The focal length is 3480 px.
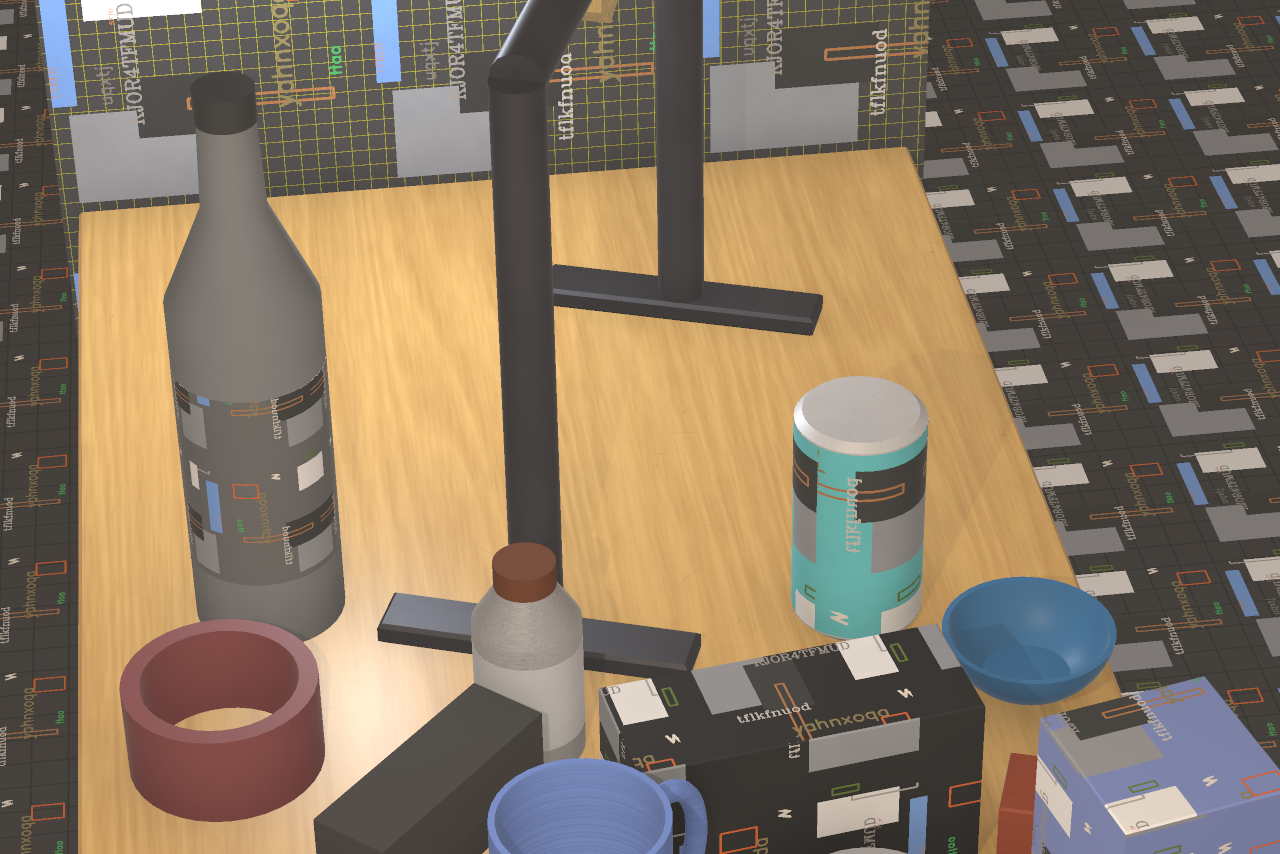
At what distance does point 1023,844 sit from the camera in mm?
1591

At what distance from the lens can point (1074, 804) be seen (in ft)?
4.52

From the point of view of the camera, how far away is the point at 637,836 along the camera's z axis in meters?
1.52

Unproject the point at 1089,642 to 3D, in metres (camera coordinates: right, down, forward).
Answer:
(0.223, 0.107, 1.724)

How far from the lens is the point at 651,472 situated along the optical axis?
1.88 metres

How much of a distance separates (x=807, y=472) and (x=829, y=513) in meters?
0.02

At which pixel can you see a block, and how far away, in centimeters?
[437,782], 158.8 centimeters

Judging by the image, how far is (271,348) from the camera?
165.5cm

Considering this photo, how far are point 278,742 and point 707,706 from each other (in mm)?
211

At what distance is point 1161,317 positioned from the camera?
3.69m

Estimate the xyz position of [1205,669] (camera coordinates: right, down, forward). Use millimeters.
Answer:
(519, 223, 3198)

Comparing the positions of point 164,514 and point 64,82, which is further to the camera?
point 64,82

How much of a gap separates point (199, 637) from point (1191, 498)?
1889mm

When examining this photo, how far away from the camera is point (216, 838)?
1.64 m

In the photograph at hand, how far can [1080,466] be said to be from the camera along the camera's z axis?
11.371ft

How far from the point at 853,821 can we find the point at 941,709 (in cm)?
6.8

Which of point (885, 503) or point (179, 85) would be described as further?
point (179, 85)
